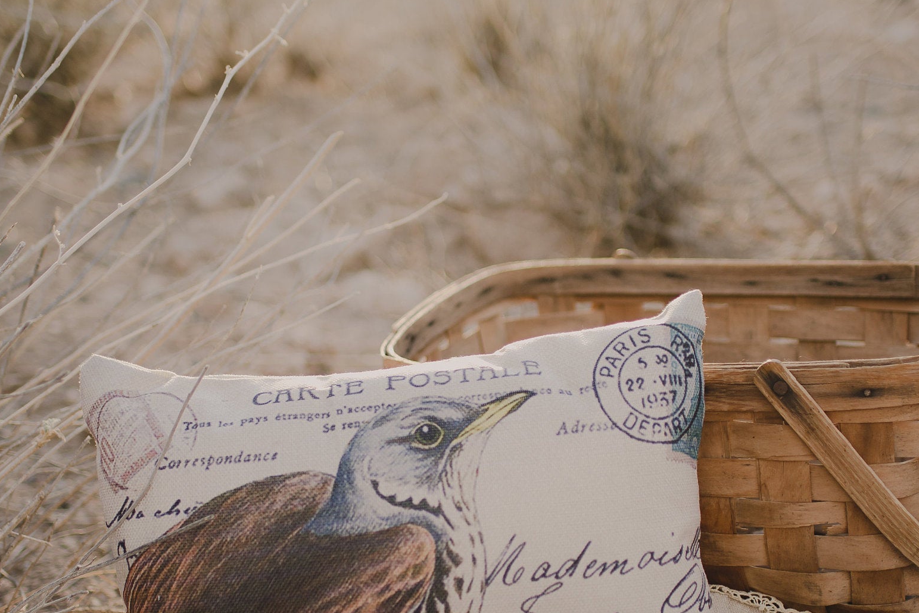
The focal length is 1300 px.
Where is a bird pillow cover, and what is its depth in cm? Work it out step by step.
Location: (418, 543)
Endpoints: (118, 554), (697, 527)
Apparent size = sqrt((697 - 118)^2 + (554 - 527)^2) = 580 px
Actual size ≈ 37.0 cm
Depth = focal length * actual size / apparent size = 1300 * 37.0 / 580 = 82.9 cm
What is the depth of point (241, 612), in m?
0.816
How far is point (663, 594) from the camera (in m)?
0.835
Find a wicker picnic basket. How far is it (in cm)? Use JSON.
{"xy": [806, 413], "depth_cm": 86.9}
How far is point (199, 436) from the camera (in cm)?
84.8
